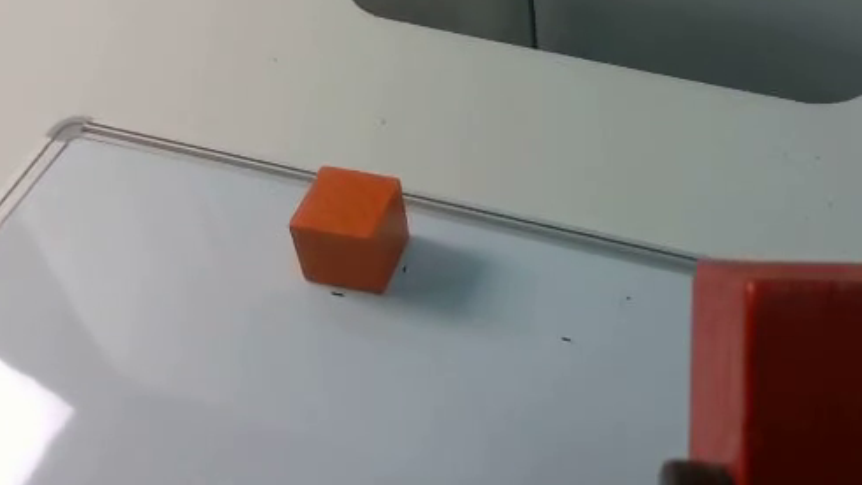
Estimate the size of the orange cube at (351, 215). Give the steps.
True size ≈ 6.9 cm
Opposite edges: (339, 286), (359, 170)
Size in pixels = √((359 − 339)² + (286 − 170)²) = 118 px
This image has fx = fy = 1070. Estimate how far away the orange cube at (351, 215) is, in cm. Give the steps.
Depth = focal length × true size ÷ size in pixels = 1070 × 6.9 ÷ 118 = 62.6 cm
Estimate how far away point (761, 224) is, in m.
0.663
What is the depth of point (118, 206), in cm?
68.4
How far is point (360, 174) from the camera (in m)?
0.620
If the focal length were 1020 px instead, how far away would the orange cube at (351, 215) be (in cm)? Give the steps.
Depth = focal length × true size ÷ size in pixels = 1020 × 6.9 ÷ 118 = 59.6 cm
